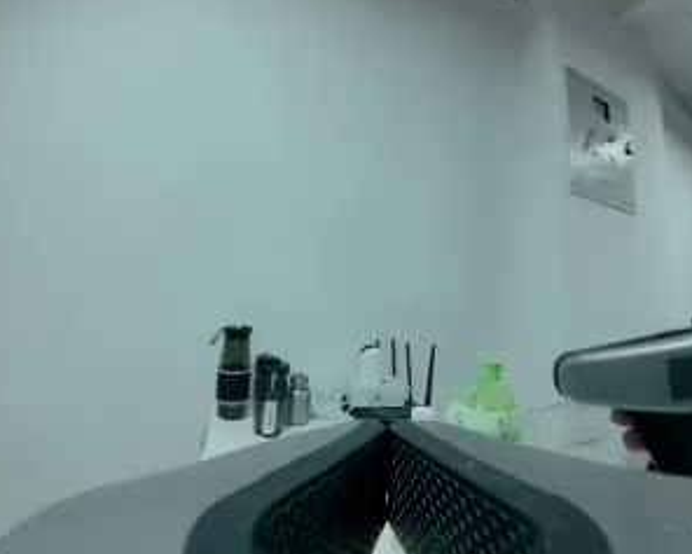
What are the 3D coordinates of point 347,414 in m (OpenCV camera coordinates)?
(0.000, 0.342, 0.846)

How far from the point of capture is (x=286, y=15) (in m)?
1.027

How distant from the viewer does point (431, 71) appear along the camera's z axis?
3.870 feet

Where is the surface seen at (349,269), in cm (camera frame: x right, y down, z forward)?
(1.1, -2.3, 115.2)

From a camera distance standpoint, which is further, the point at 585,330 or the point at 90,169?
the point at 585,330

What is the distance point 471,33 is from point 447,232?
873mm

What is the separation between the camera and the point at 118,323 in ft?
3.200

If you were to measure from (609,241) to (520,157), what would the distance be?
0.528 metres

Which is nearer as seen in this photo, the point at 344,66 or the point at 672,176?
the point at 344,66

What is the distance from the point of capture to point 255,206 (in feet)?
3.475

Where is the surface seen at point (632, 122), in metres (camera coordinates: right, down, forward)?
(1.392, -0.744, 1.297)

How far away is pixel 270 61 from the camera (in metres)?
1.029

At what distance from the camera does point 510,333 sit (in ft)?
4.281

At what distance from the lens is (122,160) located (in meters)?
0.943

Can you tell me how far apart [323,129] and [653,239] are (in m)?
1.650

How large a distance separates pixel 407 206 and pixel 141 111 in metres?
0.921

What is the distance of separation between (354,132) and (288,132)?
0.220 meters

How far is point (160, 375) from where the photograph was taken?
1.019 m

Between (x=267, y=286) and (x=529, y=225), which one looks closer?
(x=267, y=286)

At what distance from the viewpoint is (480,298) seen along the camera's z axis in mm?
1293

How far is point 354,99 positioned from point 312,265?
1.914ft

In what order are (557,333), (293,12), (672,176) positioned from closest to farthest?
(293,12)
(557,333)
(672,176)

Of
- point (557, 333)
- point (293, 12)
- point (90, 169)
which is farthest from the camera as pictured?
point (557, 333)
